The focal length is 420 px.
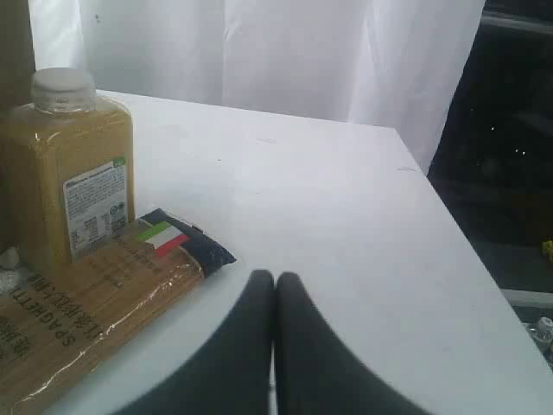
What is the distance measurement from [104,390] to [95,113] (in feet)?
0.624

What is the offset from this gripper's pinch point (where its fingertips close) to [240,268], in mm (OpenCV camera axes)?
(-30, 38, 257)

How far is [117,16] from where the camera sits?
73.6 cm

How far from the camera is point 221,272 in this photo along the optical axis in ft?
1.214

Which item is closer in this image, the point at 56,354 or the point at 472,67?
the point at 56,354

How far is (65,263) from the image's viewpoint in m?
0.336

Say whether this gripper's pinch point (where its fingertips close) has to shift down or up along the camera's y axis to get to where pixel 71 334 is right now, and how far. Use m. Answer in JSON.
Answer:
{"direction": "down", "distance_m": 0.063}

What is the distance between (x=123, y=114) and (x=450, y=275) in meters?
0.332

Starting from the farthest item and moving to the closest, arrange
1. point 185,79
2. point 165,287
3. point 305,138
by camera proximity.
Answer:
point 185,79, point 305,138, point 165,287

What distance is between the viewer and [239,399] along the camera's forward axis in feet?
0.197

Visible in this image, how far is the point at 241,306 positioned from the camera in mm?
93

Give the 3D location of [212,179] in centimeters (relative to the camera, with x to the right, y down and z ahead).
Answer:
(-7.3, -1.1, 49.9)

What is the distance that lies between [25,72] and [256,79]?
50.7 centimetres

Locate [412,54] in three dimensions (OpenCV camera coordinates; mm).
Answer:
(250, -244, 782)

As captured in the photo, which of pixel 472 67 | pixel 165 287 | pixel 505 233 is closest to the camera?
pixel 165 287

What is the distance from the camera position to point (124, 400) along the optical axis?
10.48 inches

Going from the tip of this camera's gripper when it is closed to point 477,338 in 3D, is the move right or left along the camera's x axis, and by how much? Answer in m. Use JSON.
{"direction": "right", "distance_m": 0.164}

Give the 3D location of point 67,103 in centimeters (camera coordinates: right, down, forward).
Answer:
(-14.7, -6.1, 30.4)

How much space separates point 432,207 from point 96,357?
1.328 feet

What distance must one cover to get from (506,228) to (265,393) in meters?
1.813

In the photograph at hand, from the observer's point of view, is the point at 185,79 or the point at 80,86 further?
the point at 185,79

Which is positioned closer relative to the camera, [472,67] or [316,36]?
[316,36]

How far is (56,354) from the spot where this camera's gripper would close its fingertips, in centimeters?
21.3

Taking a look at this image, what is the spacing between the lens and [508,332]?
0.360m

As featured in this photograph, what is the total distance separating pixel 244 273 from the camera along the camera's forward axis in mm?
373

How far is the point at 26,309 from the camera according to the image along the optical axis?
29.4 cm

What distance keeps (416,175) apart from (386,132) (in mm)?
157
